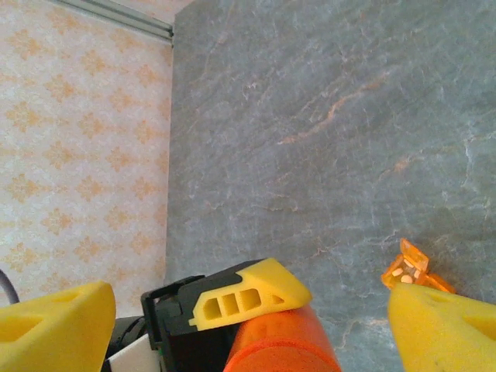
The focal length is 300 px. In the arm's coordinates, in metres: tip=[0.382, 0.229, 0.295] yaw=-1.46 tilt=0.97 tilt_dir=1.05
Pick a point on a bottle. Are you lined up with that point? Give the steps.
Bottle: pixel (283, 345)
Where the gripper would land if lowered straight down: (483, 232)
Offset right in the image ≈ -0.010 m
Offset up in the image ≈ -0.025 m
Image right, in the arm's axes = (cos(yaw), sin(yaw)) = (cos(-1.46), sin(-1.46)) = (0.111, -0.994)
Image up, in the arm's axes = (-sin(yaw), cos(yaw)) = (0.994, 0.111)
Move = offset right * image right + offset up * image up = -0.010 * (0.111, -0.994) + (-0.025) * (0.994, 0.111) = (-0.026, 0.007) m
Goal = tip + move = (0.382, 0.229) + (-0.026, 0.007) = (0.356, 0.236) m
Distance to move = sqrt((-0.026)^2 + 0.007^2) = 0.027 m
Lined up (within 0.02 m)? 0.027 >= 0.02, so no
